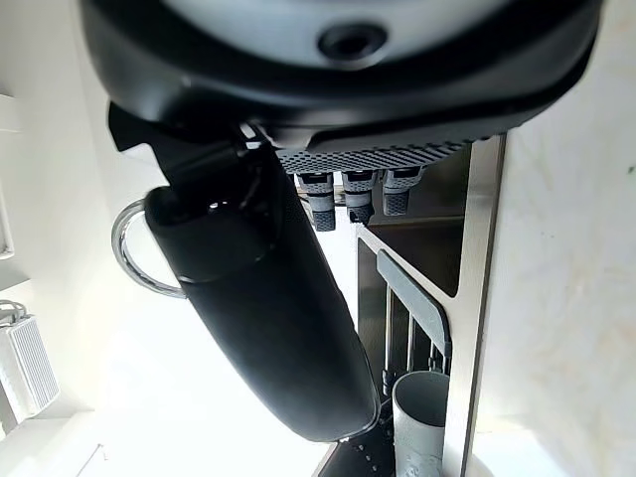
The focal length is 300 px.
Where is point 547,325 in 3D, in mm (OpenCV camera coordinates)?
(101, 34, 131)

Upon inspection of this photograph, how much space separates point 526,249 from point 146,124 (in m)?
0.159

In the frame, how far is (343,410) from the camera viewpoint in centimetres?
8.9

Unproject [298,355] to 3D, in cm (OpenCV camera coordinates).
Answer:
(-0.5, 2.6, 7.3)

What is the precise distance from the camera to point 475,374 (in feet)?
0.617

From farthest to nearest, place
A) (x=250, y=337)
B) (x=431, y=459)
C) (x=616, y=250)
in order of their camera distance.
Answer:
(x=431, y=459) > (x=616, y=250) > (x=250, y=337)

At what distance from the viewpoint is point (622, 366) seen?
98 millimetres

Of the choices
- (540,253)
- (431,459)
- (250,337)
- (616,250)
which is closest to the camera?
(250,337)

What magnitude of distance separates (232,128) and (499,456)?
0.214m

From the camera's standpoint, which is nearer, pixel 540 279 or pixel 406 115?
pixel 406 115

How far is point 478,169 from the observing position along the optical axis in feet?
0.559

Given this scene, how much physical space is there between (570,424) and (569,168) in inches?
4.03

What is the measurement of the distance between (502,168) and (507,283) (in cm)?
6.1

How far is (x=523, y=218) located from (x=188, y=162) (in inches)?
5.95

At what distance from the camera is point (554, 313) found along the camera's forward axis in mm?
127

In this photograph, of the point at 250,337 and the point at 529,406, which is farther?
the point at 529,406

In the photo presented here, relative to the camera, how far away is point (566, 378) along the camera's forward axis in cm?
12.1

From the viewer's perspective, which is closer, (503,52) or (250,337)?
(503,52)

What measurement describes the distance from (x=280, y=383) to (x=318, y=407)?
0.016m

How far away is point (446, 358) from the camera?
0.734 feet

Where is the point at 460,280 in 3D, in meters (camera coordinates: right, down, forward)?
(0.093, 0.021, 0.194)

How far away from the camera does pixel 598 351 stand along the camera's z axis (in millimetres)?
107

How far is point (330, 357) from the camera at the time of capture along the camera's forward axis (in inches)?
2.99
